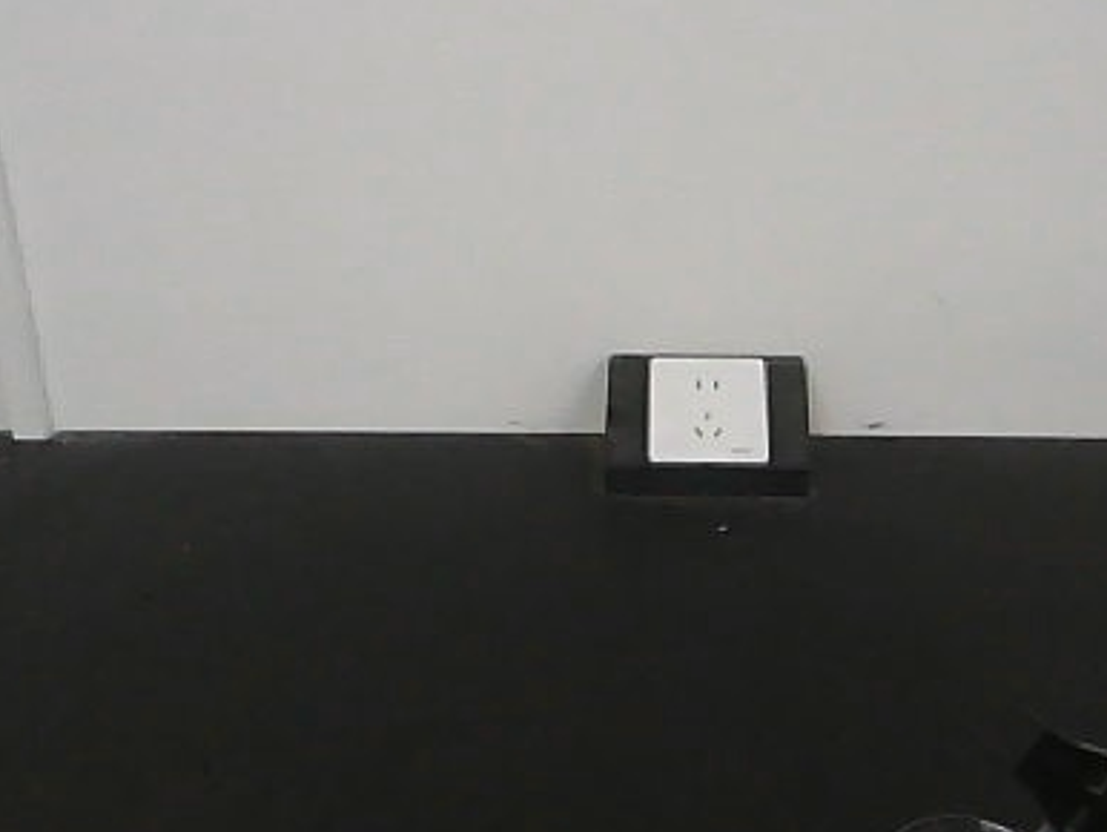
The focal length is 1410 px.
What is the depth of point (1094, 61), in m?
0.96
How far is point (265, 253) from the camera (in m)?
1.02
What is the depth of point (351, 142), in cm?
98.4
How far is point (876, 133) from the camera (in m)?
0.98
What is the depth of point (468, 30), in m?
0.95
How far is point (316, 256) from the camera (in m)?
1.02
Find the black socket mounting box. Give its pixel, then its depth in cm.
(790, 471), 99.2 cm
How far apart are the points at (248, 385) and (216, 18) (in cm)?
27.5
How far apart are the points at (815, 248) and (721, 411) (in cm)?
13.6
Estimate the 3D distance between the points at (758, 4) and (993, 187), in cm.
21.1
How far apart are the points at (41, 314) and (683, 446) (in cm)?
48.8
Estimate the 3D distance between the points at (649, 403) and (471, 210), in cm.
18.7
